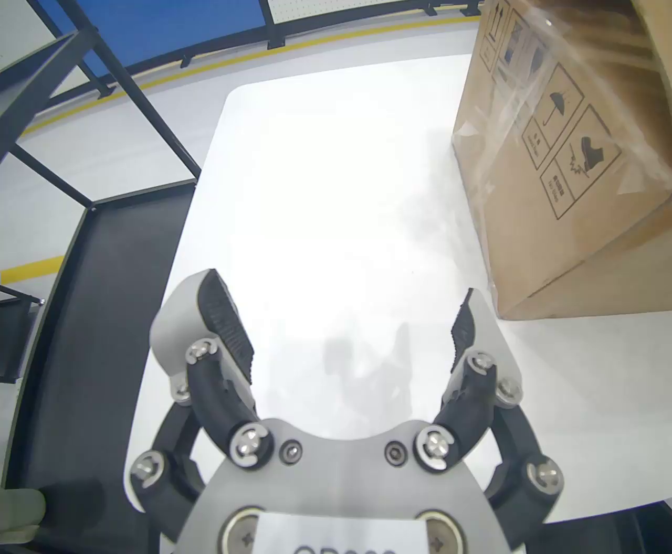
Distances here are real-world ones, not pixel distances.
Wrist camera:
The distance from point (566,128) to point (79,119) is 114.4 inches.
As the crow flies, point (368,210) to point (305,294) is 4.7 inches.
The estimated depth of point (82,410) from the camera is 17.2 inches.
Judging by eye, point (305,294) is 9.9 inches from the camera.
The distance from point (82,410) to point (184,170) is 49.7 inches.
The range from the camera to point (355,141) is 13.1 inches.
